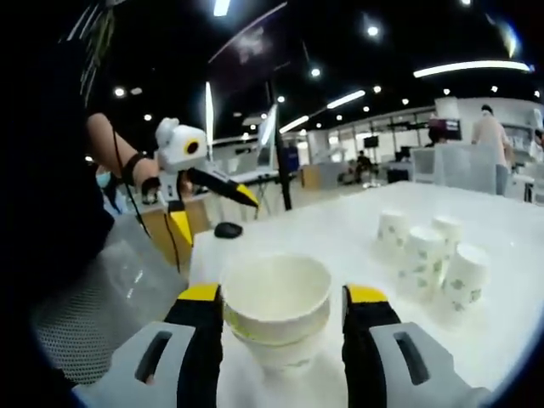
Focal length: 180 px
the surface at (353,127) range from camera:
490.2 cm
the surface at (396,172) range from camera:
370.0 cm
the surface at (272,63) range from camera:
49.9 cm
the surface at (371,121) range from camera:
459.2 cm
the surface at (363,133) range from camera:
482.2 cm
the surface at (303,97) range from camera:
408.3 cm
